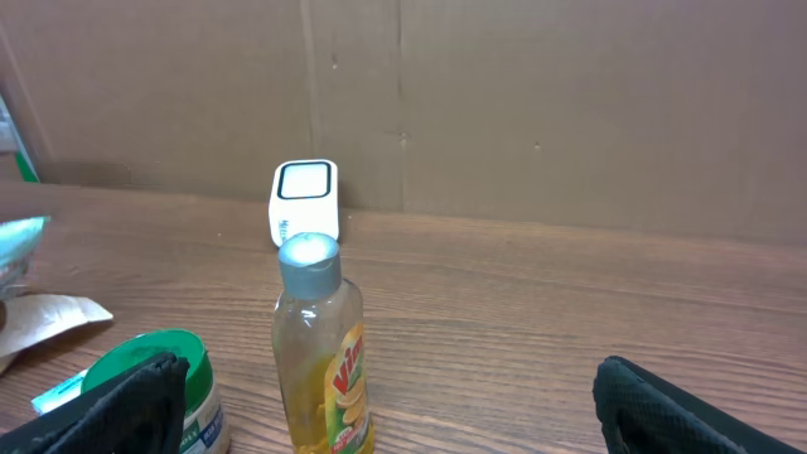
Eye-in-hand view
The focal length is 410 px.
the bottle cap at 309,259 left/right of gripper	left
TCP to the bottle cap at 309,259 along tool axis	4 inches
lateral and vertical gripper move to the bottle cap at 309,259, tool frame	left by 2 inches / down by 1 inch
